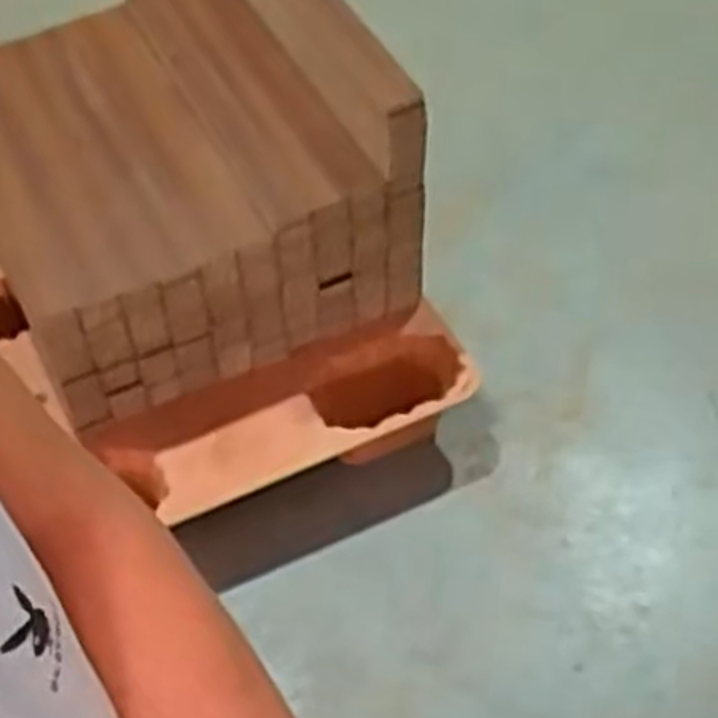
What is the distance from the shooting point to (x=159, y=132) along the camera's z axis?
5.527 feet

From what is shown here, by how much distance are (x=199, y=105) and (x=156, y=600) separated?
136.5 centimetres

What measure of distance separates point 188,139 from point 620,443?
0.843 meters

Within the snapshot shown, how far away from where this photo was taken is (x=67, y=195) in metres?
1.647

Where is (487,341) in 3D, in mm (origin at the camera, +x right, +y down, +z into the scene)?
(234, -30, 2071)

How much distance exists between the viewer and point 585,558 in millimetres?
1689

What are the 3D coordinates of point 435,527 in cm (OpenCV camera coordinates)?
(11.9, 26.3, 173.1)

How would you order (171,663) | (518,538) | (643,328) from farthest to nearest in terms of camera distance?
(643,328) → (518,538) → (171,663)

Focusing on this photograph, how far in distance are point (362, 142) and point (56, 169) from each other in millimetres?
468

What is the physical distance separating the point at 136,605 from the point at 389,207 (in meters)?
1.242

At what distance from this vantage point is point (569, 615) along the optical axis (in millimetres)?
1631

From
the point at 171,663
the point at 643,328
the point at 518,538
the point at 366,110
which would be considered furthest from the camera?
the point at 643,328

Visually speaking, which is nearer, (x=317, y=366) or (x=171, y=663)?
(x=171, y=663)

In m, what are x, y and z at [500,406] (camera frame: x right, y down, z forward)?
(0.238, 0.082, 1.898)

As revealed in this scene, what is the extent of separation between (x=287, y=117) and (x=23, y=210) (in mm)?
413

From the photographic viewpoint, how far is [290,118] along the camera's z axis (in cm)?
167.7

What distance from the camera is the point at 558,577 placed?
5.489 ft

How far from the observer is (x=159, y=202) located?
161.8 centimetres

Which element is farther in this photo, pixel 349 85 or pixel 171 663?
pixel 349 85

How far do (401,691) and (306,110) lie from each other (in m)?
0.851

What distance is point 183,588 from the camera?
44.5 cm

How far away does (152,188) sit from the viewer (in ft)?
5.337
